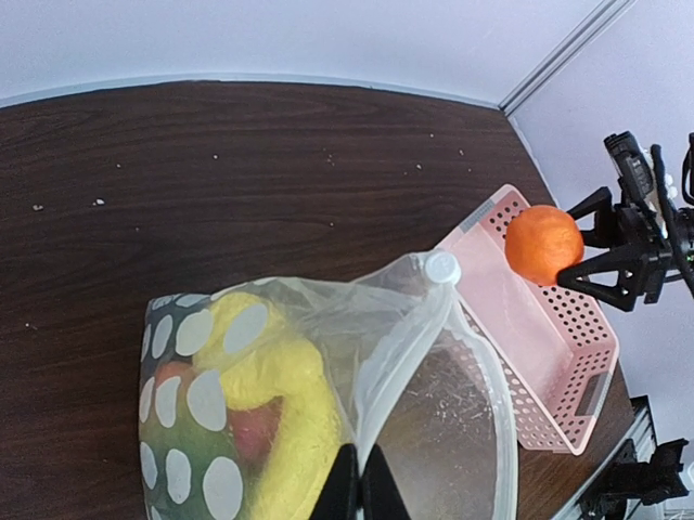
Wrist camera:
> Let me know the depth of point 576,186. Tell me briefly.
From the lens, point 576,186 is about 0.638 metres away.
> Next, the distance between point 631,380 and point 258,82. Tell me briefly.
The direct distance between point 631,380 and point 258,82 works out to 0.877 metres.
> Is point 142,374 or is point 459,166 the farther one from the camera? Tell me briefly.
In this photo, of point 142,374 and point 459,166, the more distant one is point 459,166.
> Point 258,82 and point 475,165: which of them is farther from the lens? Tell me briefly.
Looking at point 258,82 and point 475,165, the one further back is point 475,165.
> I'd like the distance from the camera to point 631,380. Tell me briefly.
Point 631,380 is at a depth of 0.591 metres.
